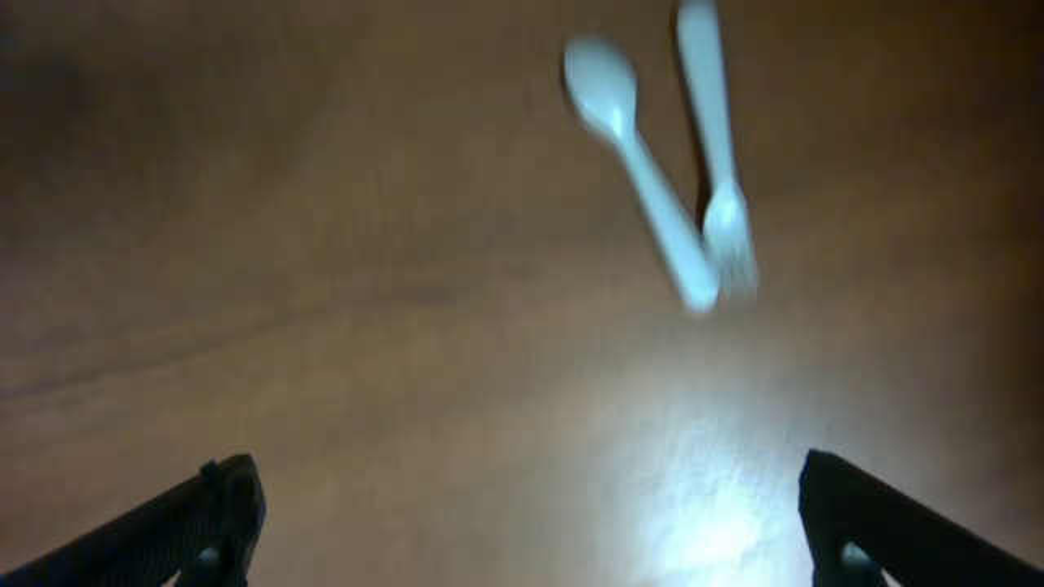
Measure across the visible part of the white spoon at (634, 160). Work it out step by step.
True size ≈ 16.6 cm
Opposite edges: (582, 38), (699, 312)
Size in the image = sqrt((699 - 582)^2 + (312 - 38)^2) = 298 px
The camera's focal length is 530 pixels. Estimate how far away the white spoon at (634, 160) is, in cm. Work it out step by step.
Depth = focal length * true size / size in the image = 530 * 16.6 / 298 = 29.5 cm
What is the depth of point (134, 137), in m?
0.264
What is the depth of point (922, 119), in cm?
31.5
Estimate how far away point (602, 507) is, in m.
0.299
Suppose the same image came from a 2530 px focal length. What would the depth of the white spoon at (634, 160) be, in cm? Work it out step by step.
Depth = focal length * true size / size in the image = 2530 * 16.6 / 298 = 140.9 cm
